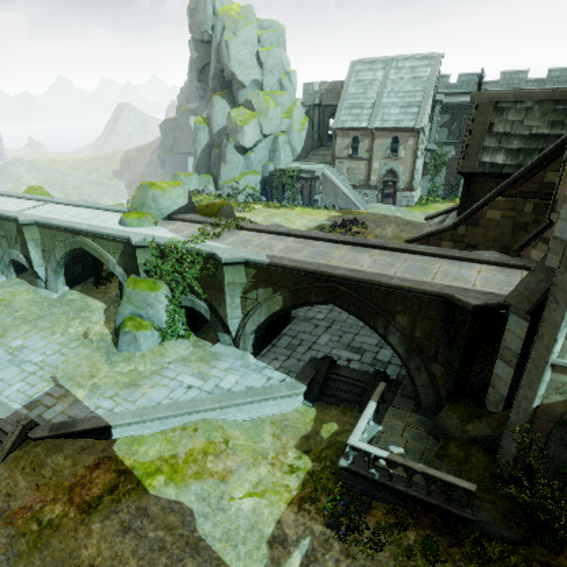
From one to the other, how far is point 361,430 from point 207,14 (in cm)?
5428

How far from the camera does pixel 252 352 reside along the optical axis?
66.1 ft

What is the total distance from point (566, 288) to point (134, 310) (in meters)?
16.6

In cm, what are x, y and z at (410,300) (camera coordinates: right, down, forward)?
(427, 65, 1583)

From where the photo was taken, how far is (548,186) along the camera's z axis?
785 inches

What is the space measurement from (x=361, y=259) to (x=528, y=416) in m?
8.07

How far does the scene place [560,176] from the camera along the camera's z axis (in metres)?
16.0

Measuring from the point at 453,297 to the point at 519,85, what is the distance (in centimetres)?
4112

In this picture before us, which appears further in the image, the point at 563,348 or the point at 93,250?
the point at 93,250

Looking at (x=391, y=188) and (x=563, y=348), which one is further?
(x=391, y=188)

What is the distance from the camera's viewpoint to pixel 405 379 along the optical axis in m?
18.9

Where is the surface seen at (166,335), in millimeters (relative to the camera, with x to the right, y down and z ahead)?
(-5793, 2605, 20733)

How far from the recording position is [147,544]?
1287 centimetres

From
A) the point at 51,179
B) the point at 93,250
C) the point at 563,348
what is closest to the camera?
the point at 563,348

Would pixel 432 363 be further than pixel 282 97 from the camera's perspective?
No

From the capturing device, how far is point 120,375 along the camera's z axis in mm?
18688

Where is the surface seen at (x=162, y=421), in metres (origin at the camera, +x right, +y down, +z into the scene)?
(-4.88, 5.58, 16.68)

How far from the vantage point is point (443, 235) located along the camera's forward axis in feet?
73.4

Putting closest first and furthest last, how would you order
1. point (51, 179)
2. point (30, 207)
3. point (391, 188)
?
point (30, 207) → point (391, 188) → point (51, 179)

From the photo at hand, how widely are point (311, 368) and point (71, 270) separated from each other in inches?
680

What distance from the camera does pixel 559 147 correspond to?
1915 centimetres

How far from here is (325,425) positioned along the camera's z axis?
17395 mm

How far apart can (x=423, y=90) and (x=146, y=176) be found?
4851 centimetres
